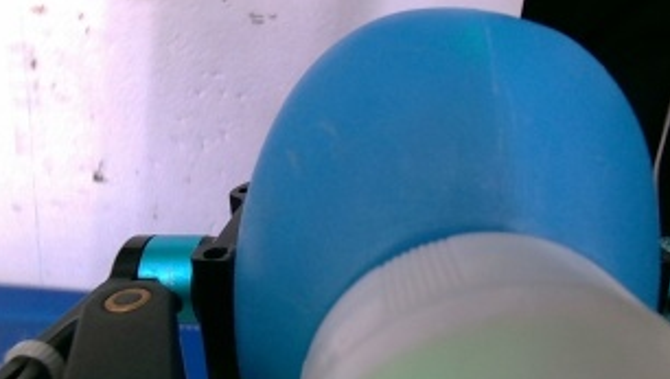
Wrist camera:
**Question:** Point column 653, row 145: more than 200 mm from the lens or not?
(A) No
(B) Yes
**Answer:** B

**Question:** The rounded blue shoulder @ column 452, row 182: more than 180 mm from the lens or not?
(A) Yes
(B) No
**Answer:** B

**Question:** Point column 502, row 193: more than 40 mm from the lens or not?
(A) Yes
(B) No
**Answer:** A

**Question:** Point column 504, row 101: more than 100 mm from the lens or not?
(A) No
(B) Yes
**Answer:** A

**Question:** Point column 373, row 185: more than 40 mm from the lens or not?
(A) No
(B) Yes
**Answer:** B

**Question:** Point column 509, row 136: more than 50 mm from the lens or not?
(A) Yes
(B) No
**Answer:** A

